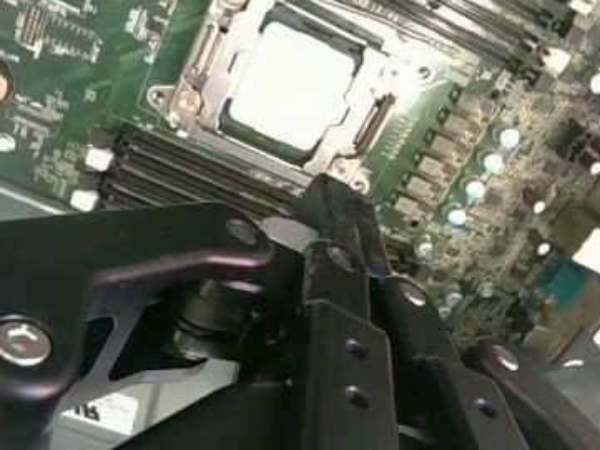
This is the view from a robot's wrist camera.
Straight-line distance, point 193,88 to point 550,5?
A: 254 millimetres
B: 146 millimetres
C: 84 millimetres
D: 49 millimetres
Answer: B
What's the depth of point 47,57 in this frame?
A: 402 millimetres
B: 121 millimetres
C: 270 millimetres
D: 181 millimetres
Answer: C
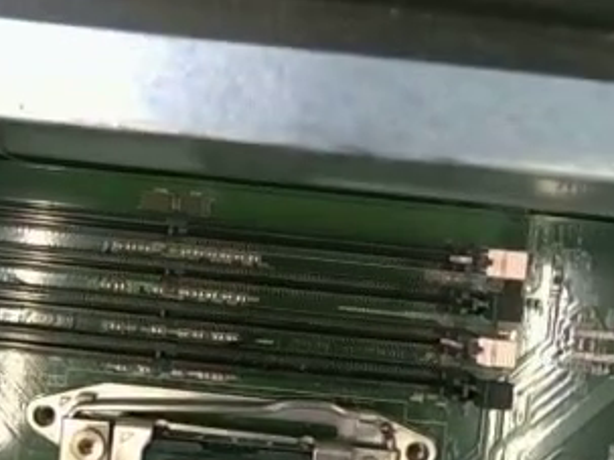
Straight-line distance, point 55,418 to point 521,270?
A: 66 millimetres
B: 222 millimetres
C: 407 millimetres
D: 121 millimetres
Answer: D
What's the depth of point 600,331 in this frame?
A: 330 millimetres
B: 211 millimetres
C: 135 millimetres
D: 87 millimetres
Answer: B
